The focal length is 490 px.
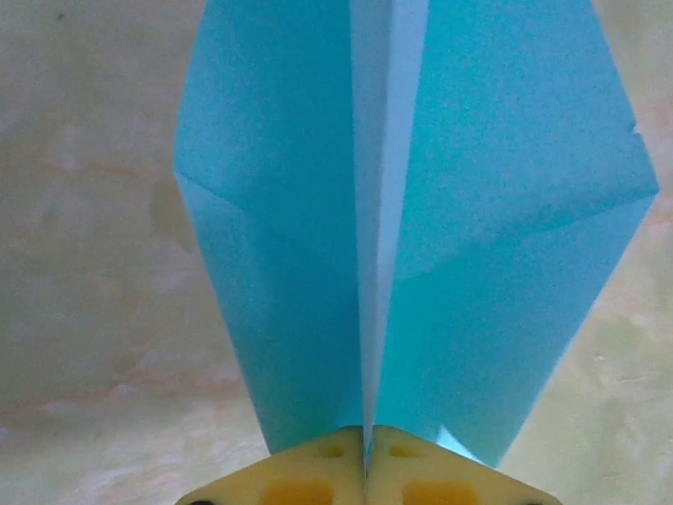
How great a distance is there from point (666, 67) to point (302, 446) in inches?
8.43

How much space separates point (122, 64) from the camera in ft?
0.45

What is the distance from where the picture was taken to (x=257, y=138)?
0.288ft

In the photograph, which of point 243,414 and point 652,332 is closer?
point 243,414

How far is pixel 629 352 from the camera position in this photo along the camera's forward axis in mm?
188

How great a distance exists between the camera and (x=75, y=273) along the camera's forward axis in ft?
0.43

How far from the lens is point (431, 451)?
77mm

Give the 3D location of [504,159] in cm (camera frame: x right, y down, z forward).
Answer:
(2.7, -1.5, 7.9)

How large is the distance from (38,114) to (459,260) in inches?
4.52

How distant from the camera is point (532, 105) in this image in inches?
3.06

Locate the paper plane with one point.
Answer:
[397, 219]

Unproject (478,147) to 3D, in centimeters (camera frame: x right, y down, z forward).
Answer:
(2.3, -1.7, 7.8)

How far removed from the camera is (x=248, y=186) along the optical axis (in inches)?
3.48

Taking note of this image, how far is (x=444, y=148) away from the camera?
0.08 m

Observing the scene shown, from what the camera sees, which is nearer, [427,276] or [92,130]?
[427,276]

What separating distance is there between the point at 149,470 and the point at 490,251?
11.2cm

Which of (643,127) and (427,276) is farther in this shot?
(643,127)

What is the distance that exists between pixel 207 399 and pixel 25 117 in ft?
0.29
